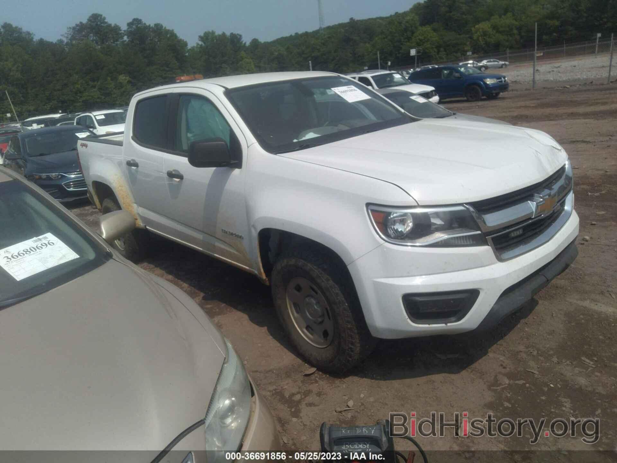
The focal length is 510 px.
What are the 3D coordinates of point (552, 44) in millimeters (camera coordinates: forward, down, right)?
(62906, -22832, 29872)

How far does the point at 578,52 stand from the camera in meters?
42.9

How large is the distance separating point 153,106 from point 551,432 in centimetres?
398

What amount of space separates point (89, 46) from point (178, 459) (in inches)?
2774

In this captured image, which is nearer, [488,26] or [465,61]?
[465,61]

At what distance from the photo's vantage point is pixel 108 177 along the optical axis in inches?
207

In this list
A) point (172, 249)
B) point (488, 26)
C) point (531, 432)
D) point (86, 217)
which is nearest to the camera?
point (531, 432)

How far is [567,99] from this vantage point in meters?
17.6

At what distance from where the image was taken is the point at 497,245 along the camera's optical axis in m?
2.75

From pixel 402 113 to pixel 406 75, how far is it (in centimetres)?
2969

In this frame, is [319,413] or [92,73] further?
[92,73]

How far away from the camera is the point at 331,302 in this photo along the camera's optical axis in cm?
296

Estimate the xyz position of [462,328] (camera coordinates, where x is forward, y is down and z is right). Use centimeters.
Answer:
(271, 51, 82)

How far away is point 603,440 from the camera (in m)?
2.51

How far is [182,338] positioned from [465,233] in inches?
59.0

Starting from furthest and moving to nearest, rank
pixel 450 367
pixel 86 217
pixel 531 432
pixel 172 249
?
1. pixel 86 217
2. pixel 172 249
3. pixel 450 367
4. pixel 531 432

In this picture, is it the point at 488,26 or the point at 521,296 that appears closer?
the point at 521,296

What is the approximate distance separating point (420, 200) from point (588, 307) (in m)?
1.94

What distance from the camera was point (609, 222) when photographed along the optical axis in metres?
5.28

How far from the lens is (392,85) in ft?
62.1

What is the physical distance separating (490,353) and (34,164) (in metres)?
9.94

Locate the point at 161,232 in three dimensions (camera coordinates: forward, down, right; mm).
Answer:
(4738, 10, -1358)

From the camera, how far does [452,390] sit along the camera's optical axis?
299 centimetres
